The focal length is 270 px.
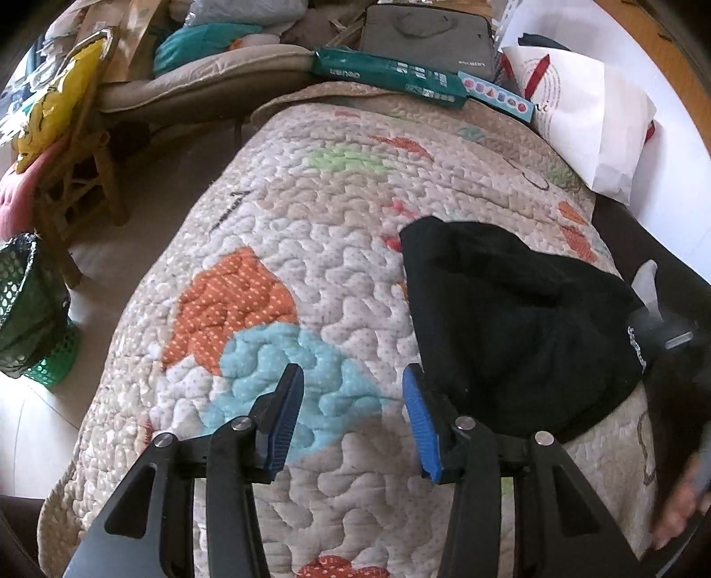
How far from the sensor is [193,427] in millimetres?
112

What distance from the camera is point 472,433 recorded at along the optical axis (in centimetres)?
6.9

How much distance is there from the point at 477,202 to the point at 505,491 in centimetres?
31.8

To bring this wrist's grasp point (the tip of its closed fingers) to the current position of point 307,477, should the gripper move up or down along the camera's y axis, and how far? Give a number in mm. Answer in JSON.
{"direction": "down", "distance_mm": 51}

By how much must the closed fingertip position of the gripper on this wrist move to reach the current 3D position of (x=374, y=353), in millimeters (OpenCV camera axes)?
(13, -2, 29)

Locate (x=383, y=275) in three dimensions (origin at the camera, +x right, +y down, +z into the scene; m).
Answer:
(0.021, -0.017, 0.196)

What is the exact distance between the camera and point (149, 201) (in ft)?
2.155

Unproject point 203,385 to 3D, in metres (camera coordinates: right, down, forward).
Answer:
(-0.081, 0.047, 0.127)

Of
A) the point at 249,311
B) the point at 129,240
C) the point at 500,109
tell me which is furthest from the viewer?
the point at 129,240

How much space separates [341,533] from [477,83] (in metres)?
0.796

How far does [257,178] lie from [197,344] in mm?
182

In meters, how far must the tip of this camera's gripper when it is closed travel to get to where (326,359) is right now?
0.025

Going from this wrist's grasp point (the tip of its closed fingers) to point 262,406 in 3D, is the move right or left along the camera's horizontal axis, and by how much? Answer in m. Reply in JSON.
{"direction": "left", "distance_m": 0.030}

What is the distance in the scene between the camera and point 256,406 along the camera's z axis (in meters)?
0.084

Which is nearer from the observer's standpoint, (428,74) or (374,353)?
(374,353)

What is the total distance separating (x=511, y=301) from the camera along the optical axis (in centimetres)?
17.3

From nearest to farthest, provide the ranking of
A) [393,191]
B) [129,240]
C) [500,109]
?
[393,191] → [500,109] → [129,240]

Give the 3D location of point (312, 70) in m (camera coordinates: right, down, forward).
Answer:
(-0.083, -0.464, 0.407)

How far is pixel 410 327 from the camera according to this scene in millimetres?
177

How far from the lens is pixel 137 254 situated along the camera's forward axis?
0.537 meters

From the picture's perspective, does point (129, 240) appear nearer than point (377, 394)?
No

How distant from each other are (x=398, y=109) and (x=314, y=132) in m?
0.259

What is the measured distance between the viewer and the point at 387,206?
24.8 cm

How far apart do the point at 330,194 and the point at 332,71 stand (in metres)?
0.394

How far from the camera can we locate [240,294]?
164 millimetres

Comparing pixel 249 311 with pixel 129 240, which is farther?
pixel 129 240

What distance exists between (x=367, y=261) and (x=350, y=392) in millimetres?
98
